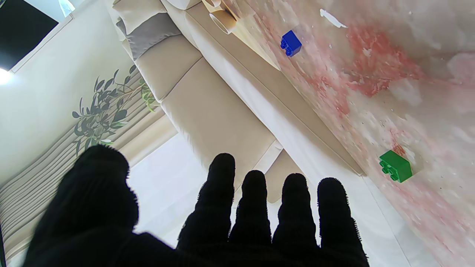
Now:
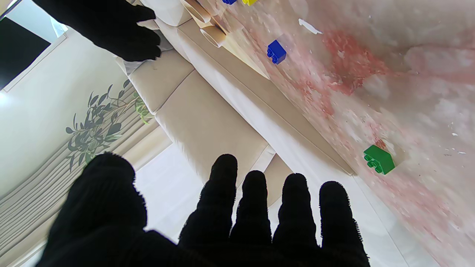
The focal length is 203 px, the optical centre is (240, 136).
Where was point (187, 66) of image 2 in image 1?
[195, 53]
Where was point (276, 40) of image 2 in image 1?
[291, 31]
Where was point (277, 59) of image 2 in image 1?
[291, 51]
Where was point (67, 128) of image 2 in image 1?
[74, 112]
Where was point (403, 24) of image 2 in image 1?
[453, 25]
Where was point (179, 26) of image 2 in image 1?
[187, 9]
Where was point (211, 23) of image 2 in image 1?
[221, 8]
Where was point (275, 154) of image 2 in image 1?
[282, 149]
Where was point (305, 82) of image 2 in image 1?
[320, 78]
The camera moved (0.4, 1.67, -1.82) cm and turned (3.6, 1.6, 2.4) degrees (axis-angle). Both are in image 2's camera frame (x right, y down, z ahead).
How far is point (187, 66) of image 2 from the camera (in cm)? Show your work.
Match in image 1: (195, 53)
Lens distortion: small
With the camera's turn undone = (195, 53) rotated by (-3.6, -1.6, -2.4) degrees = (187, 69)
Disparity in y = 69 - 66 = 3 px, too small to triangulate
Depth by eye ≈ 72.7 cm
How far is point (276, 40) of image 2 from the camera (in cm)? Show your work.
Match in image 1: (291, 31)
Lens distortion: small
With the camera's turn undone = (291, 31) rotated by (-3.6, -1.6, -2.4) degrees = (280, 45)
Disparity in y = 45 - 40 = 5 px, too small to triangulate
Depth by eye ≈ 36.6 cm
